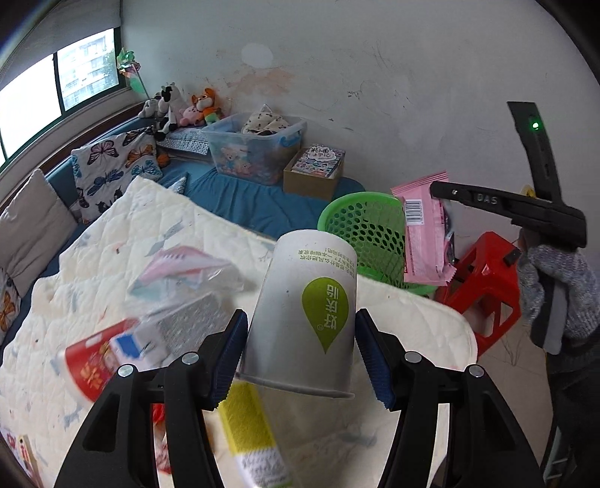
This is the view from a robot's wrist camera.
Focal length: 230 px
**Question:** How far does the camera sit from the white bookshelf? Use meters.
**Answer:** I can't tell, because I don't see any white bookshelf.

**Question:** Give a pixel on the green basket, and its distance along the optical axis in meters.
**Answer:** (369, 233), 0.554 metres

**Question:** At which pixel can you see a white paper cup, and how far away, in meters?
**Answer:** (303, 315), 0.094 metres

